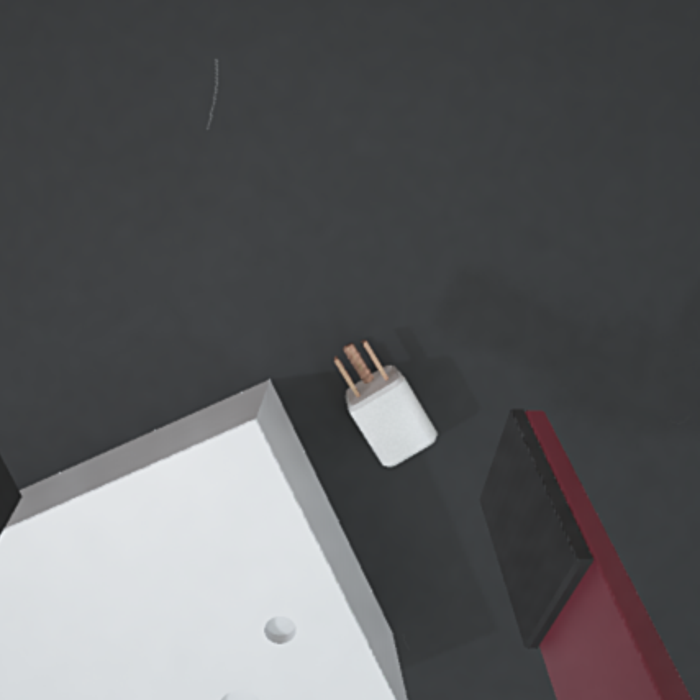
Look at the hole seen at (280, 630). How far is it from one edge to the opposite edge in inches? 0.4
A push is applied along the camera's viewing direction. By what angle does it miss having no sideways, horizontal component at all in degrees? 10
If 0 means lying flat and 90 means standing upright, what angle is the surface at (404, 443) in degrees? 1
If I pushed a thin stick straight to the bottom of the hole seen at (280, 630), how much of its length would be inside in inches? 0.2
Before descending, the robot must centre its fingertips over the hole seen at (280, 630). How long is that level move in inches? 3.7
